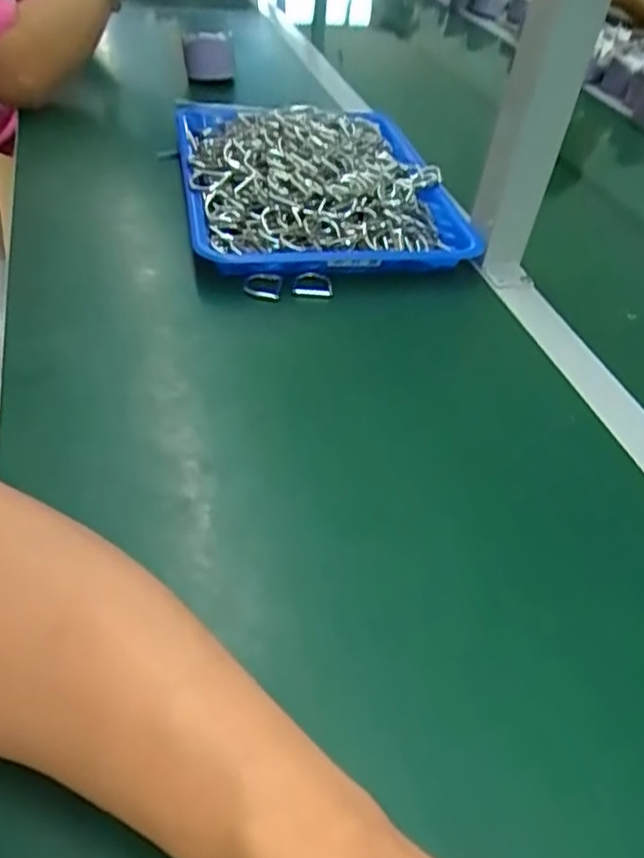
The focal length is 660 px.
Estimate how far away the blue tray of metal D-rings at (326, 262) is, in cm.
65.1
